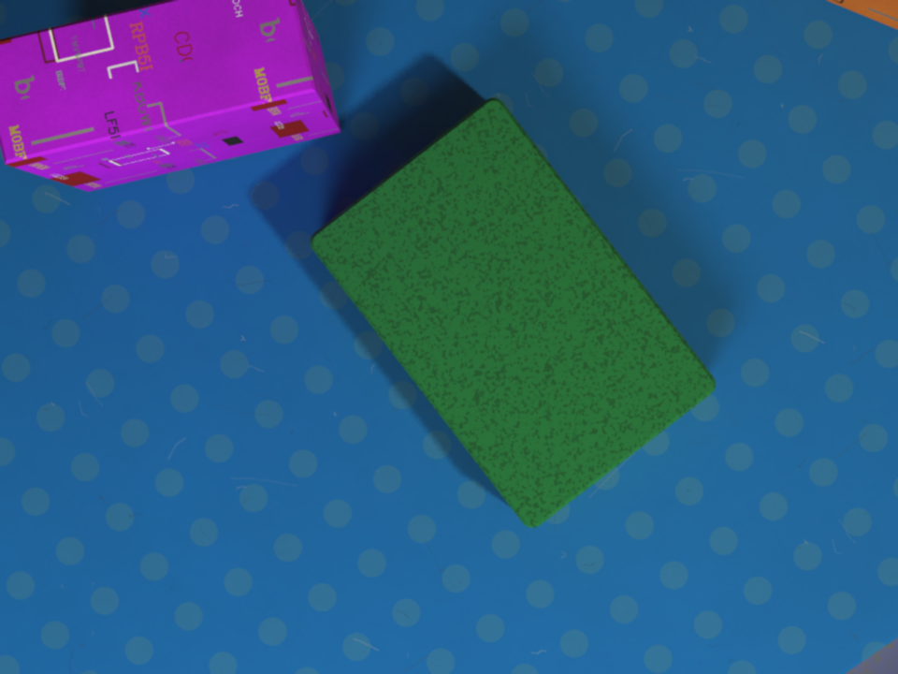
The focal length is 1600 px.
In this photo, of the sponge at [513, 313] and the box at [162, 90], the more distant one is the sponge.
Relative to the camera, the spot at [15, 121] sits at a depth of 387 millimetres.
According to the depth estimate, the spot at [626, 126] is 478 millimetres from the camera.
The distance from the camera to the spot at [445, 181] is 452 millimetres.
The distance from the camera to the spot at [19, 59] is 387 millimetres.
